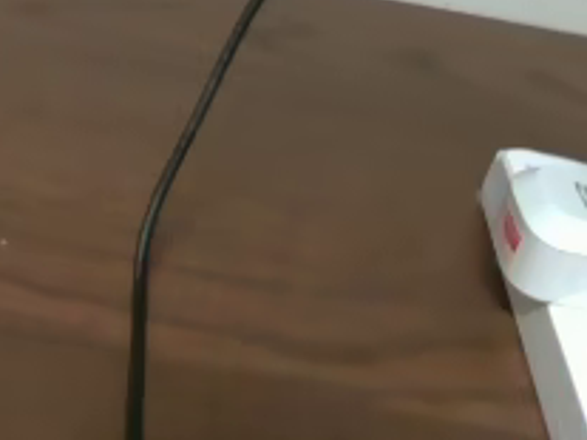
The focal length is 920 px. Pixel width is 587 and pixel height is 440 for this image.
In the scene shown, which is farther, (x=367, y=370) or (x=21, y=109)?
(x=21, y=109)

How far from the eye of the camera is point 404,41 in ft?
1.804

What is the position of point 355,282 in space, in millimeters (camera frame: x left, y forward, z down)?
(-23, 371, 24)

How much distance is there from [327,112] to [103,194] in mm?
137

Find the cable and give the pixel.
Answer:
(137,339)

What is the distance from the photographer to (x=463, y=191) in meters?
0.436

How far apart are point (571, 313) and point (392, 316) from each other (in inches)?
2.41

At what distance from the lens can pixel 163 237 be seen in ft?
1.204

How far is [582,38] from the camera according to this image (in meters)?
0.598

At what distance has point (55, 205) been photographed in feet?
1.210

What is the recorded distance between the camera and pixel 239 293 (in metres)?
0.351

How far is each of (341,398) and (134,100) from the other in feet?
0.634

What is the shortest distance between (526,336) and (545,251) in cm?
3.9

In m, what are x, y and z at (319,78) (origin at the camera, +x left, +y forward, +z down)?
(-0.012, 0.496, -0.076)

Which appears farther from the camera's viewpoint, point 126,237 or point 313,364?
point 126,237

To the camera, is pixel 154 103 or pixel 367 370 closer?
pixel 367 370

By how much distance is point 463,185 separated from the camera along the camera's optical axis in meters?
0.440

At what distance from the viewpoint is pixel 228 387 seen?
31.5 centimetres
